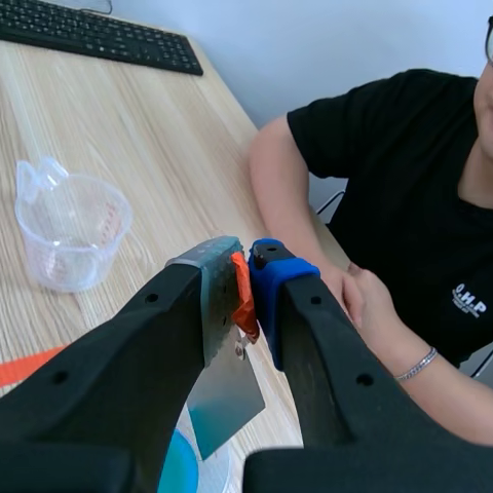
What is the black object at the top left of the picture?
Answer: a computer keyboard
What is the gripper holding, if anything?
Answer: a small orange object with a metallic plate hanging below
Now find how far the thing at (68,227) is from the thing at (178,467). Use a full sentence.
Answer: A straight line from the thing at (178,467) to the thing at (68,227) would be 26.9 cm long.
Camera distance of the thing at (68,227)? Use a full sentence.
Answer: In camera coordinates, the thing at (68,227) has a depth of 42.8 cm.
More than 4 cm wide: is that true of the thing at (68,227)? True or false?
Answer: True
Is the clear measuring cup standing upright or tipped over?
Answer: The clear measuring cup is standing upright.
